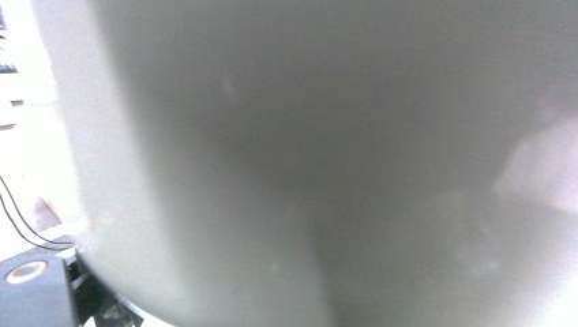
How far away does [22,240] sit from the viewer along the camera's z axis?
1.266 meters
